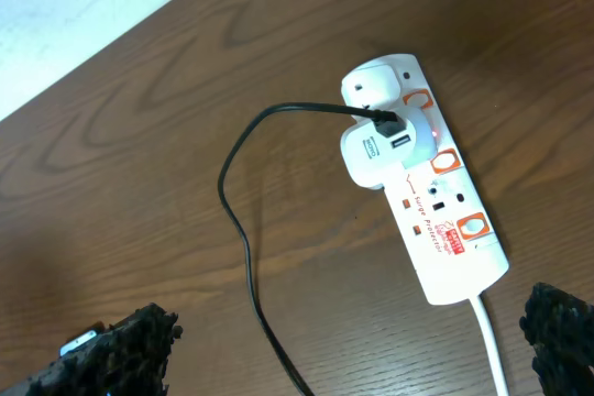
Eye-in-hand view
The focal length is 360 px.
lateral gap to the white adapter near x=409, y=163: 5.3 centimetres right
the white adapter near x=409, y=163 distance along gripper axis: 17.3 centimetres
